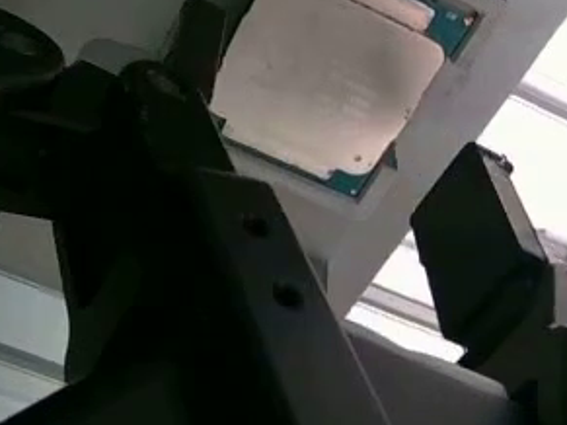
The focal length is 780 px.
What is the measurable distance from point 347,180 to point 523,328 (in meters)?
0.080

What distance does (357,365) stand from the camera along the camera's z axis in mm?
78

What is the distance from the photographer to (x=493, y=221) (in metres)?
0.135

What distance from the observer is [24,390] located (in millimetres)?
269

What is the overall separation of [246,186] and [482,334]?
0.051 meters

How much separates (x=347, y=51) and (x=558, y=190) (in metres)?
0.080

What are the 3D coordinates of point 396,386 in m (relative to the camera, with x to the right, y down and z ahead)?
(0.013, 0.019, 0.087)

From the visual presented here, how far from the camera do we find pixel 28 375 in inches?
10.39

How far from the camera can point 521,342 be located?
11.0cm

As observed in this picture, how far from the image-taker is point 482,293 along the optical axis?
12.9 cm

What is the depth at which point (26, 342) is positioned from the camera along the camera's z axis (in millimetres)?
254

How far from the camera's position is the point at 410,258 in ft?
0.738

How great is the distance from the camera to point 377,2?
0.521ft

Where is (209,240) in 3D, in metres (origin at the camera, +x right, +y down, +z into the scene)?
(-0.008, 0.003, 0.085)

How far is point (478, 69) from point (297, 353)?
0.404 feet

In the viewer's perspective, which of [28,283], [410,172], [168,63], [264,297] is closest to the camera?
[264,297]

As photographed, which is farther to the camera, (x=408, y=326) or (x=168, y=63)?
(x=408, y=326)

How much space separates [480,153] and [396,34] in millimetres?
33

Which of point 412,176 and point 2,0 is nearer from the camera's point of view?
point 2,0

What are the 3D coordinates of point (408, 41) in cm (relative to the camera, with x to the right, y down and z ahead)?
(2.7, -3.6, 16.2)

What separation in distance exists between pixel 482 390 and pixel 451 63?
0.092 metres

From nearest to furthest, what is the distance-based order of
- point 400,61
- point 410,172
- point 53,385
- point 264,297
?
point 264,297
point 400,61
point 410,172
point 53,385
